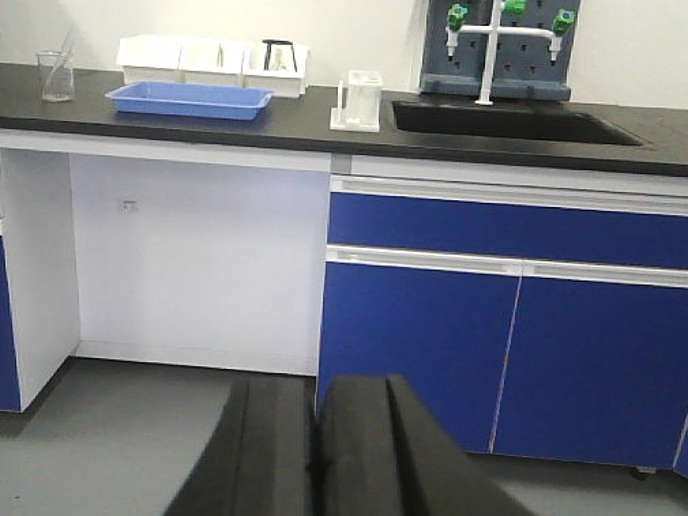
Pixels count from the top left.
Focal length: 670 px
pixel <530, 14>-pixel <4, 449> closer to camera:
pixel <4, 449>
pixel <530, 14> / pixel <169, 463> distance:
4.8 feet
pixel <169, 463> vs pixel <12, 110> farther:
pixel <169, 463>
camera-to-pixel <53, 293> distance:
5.4 feet
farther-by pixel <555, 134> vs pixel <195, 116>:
1.2 feet
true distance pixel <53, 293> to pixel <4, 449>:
1.2 feet
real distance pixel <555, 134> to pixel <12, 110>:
4.1 feet
